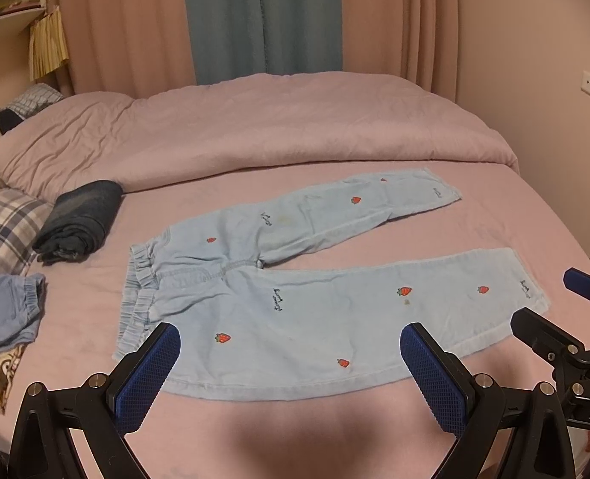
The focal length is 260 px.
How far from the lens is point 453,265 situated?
0.34 m

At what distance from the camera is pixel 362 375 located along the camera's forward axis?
0.799 ft

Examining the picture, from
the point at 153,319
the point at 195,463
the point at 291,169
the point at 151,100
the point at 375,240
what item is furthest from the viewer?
the point at 151,100

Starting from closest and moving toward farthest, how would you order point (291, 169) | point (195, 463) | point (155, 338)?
point (155, 338), point (195, 463), point (291, 169)

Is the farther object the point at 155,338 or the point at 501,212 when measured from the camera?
the point at 501,212

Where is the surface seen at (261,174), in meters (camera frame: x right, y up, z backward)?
(-0.074, 0.143, -0.568)

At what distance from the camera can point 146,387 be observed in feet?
0.24

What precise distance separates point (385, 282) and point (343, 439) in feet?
0.65

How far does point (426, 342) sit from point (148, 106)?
1.17 metres

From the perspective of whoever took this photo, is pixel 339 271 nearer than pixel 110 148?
Yes

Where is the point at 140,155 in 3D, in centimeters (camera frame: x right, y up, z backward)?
(-37.7, 20.9, -54.7)

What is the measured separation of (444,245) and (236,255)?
317 mm

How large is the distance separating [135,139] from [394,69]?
1.18m

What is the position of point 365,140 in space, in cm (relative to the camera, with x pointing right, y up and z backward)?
(16.0, 22.3, -55.4)

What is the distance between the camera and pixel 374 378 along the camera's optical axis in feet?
0.79

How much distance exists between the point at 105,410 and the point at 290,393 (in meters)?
0.22

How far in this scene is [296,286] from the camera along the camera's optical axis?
12.87 inches

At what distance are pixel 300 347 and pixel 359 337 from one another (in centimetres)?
6.6

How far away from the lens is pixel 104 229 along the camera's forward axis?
1.425ft

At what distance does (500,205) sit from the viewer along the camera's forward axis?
0.44m

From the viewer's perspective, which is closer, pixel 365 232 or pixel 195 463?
pixel 195 463

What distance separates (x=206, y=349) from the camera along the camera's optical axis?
0.876ft

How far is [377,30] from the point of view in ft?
3.02
